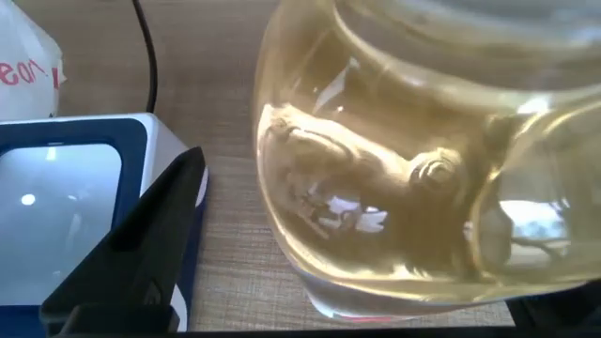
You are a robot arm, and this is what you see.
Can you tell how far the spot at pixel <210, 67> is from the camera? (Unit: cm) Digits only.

22.7

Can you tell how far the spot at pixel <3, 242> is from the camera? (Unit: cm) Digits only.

11.9

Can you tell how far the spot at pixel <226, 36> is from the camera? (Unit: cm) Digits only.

23.8

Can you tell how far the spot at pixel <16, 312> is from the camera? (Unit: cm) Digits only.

10.2

